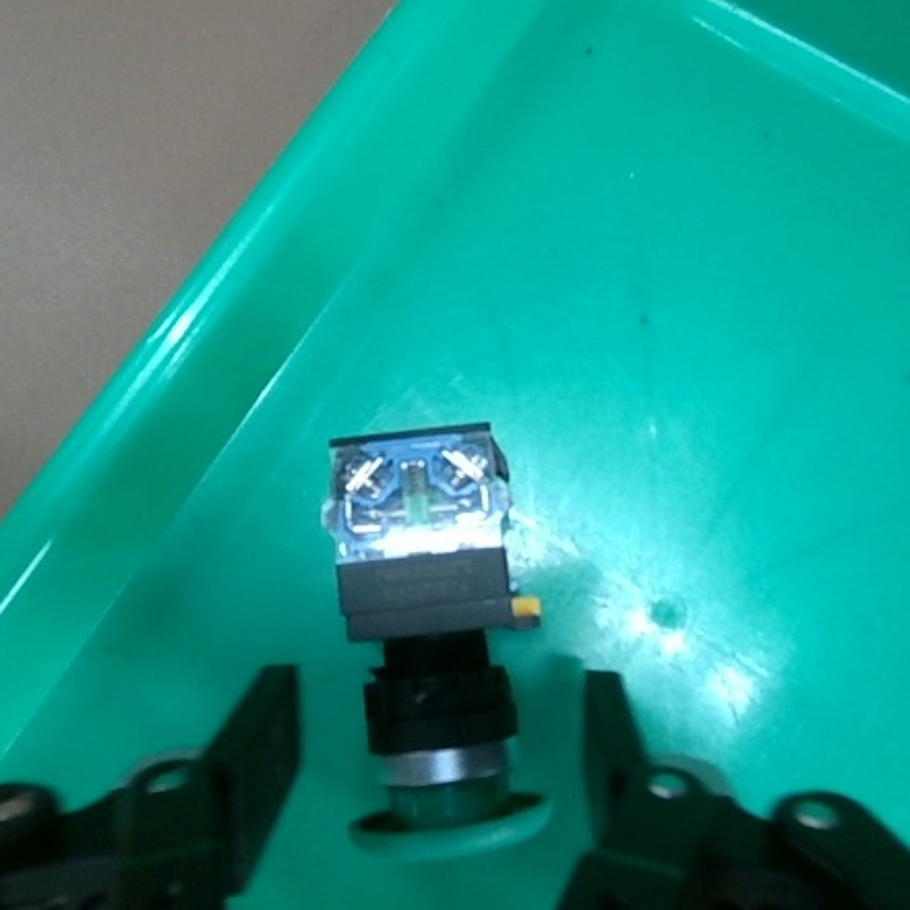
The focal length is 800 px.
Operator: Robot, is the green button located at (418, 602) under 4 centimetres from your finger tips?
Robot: Yes
